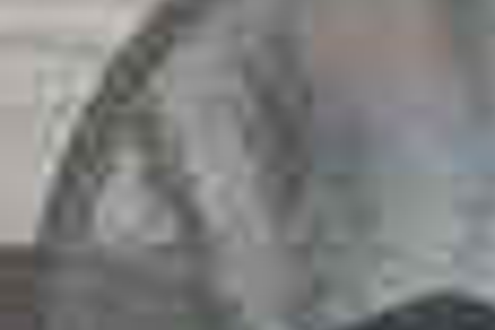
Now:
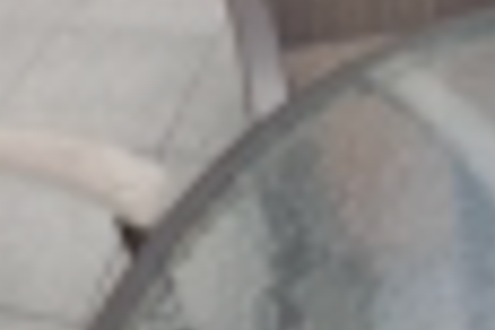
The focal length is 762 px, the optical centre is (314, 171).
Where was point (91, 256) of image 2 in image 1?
hidden
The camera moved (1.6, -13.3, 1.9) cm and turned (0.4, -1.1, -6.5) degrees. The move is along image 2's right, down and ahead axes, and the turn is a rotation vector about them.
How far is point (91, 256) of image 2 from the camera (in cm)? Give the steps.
In image 1: hidden, so can't triangulate
Depth ~ 144.5 cm
